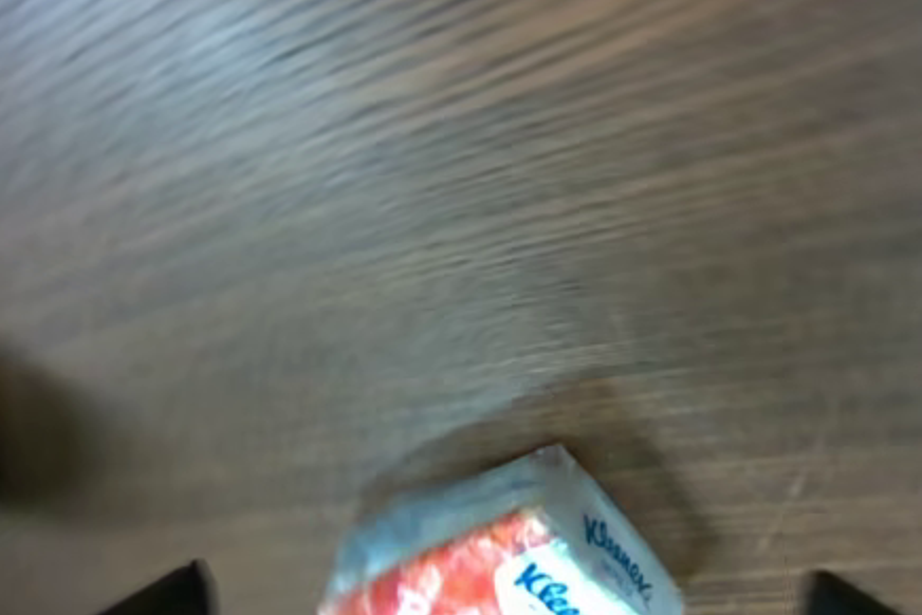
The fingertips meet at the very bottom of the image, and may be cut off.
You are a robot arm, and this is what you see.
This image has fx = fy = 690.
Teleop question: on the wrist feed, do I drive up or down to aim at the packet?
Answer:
down
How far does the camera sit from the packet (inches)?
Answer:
about 5.4 inches
